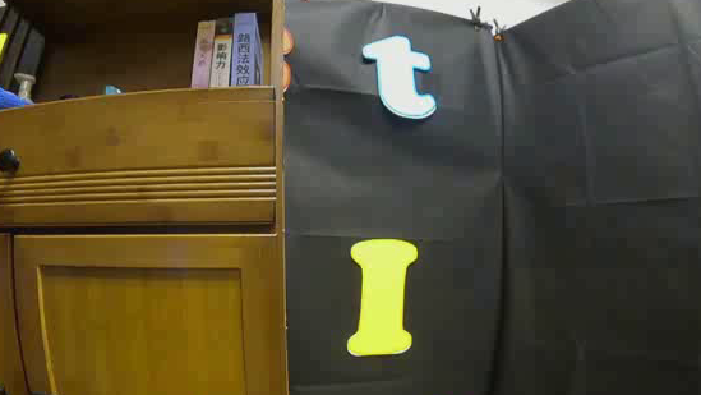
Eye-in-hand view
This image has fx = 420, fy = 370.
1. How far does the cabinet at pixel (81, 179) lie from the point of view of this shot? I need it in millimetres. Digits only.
337
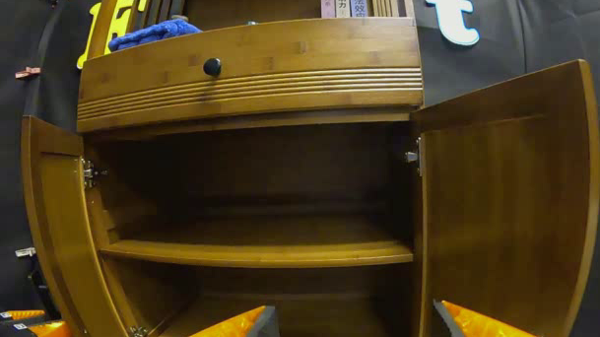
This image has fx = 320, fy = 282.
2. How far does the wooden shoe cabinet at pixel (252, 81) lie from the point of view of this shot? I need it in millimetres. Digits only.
419
